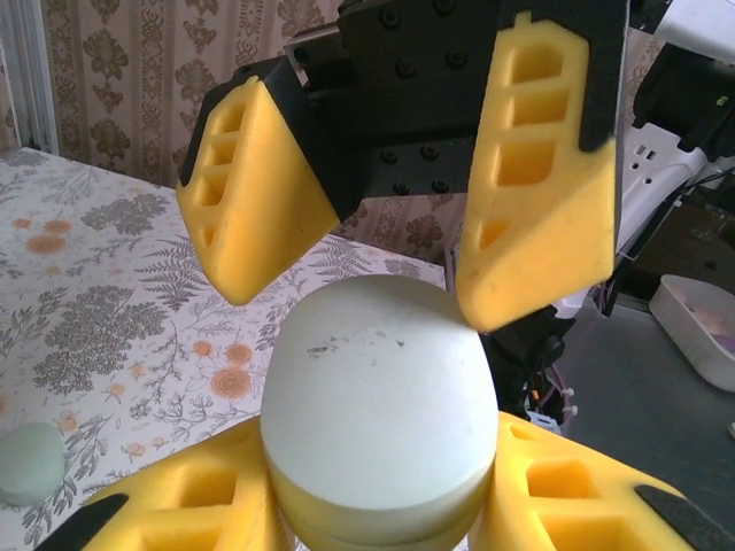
Q: How much greater is the camera distance to the spot at (262, 54) than to the spot at (474, 266) (cm)? Number only.
A: 58.1
Q: Roughly how far is the spot at (217, 324) from the spot at (262, 54) in the actual scene (cm)? Number only.
A: 41.2
Q: From where this photo was taken, how far away is the spot at (527, 402) (cm)? Number only.
A: 56.0
Q: Can you tell how far the spot at (347, 411) is from the camera (cm)? Number only.
A: 6.5
Q: The spot at (217, 324) closer than the spot at (674, 175)? (yes/no)
A: No.
Q: What's the range from the camera to the spot at (147, 263) (cm)? Number only.
A: 57.0
